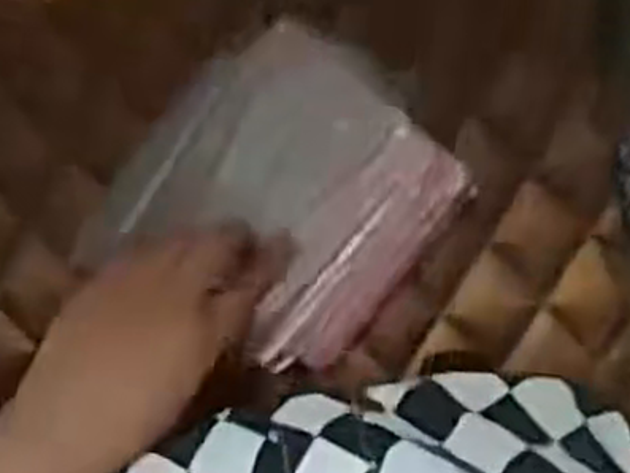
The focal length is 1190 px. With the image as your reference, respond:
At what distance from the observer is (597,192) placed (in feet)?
1.970

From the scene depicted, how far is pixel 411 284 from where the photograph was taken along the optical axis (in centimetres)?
59.1

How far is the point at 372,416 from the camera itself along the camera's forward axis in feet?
1.402

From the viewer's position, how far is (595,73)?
23.14 inches

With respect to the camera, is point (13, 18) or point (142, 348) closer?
point (142, 348)

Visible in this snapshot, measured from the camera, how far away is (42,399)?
0.509m

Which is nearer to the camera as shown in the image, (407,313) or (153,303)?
(153,303)

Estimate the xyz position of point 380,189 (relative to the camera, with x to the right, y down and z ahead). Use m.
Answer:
(0.032, -0.023, 0.579)

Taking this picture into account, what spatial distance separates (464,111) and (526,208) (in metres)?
0.058

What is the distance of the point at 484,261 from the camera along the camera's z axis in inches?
23.69

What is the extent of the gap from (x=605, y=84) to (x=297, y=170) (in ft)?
0.514

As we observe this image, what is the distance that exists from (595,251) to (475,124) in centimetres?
8.7

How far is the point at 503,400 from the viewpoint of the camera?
45.0cm

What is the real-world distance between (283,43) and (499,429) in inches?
9.36

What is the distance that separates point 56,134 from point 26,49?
4.3cm

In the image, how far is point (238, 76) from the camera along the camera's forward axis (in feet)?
1.899

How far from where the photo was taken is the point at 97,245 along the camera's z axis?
0.582 meters

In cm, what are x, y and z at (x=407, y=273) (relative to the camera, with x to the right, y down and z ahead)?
(4.5, 1.8, 58.7)

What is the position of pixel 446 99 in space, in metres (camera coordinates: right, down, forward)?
(0.066, -0.069, 0.600)

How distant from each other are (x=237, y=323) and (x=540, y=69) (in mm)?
197

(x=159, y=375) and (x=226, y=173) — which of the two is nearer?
(x=159, y=375)
